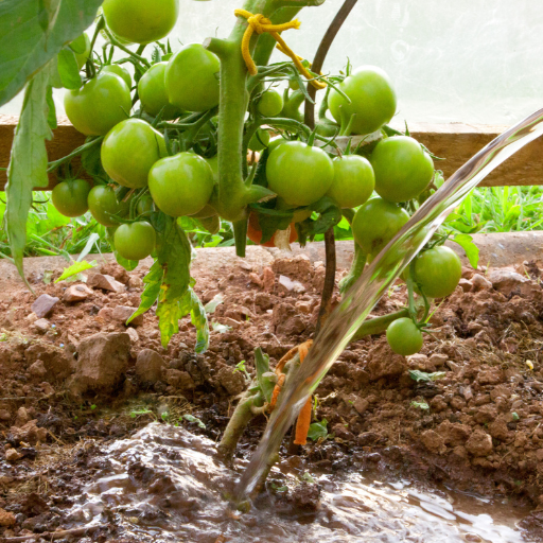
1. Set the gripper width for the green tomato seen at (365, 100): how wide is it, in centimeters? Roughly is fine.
6 cm
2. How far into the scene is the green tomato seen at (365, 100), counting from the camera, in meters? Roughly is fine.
0.82 m
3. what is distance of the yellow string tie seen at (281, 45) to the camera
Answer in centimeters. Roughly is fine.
78 cm
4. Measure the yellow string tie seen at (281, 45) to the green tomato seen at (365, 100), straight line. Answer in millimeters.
92 mm
